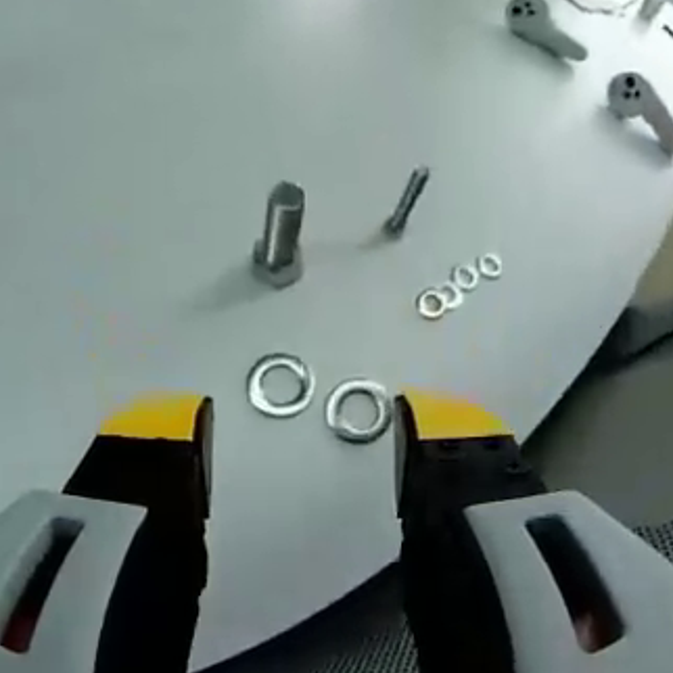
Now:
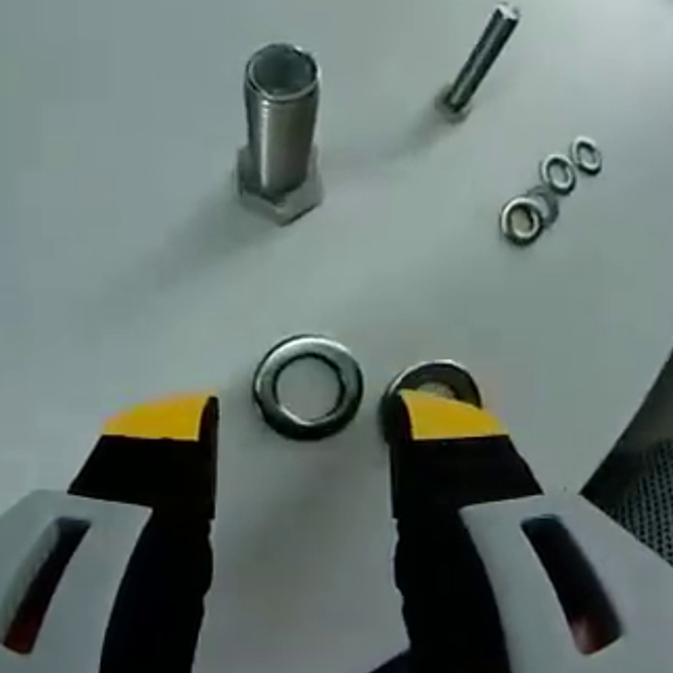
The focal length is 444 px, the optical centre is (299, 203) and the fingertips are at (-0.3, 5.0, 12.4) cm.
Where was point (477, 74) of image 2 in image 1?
[406, 209]
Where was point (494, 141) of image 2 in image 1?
[420, 251]
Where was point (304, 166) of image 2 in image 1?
[291, 254]
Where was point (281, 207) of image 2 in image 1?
[276, 277]
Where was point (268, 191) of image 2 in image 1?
[271, 265]
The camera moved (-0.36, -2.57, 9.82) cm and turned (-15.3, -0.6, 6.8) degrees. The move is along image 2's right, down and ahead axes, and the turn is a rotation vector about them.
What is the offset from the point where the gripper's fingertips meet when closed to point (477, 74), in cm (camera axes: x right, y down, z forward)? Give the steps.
In image 1: (406, 209)
Lens distortion: too large to triangulate
Depth ≈ 15.7 cm
Right of the camera ≈ 6.9 cm
Down from the camera ≈ -5.0 cm
Offset = (right, down, depth) − fingertips = (6.9, -5.0, 15.7) − (-0.3, 5.0, 12.4) = (7.2, -10.0, 3.3) cm
Between the fingers? no
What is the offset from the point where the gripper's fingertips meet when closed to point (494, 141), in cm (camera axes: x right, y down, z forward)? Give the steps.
In image 1: (420, 251)
Lens distortion: too large to triangulate
Depth ≈ 18.0 cm
Right of the camera ≈ 8.5 cm
Down from the camera ≈ -2.7 cm
Offset = (right, down, depth) − fingertips = (8.5, -2.7, 18.0) − (-0.3, 5.0, 12.4) = (8.8, -7.7, 5.6) cm
Between the fingers? no
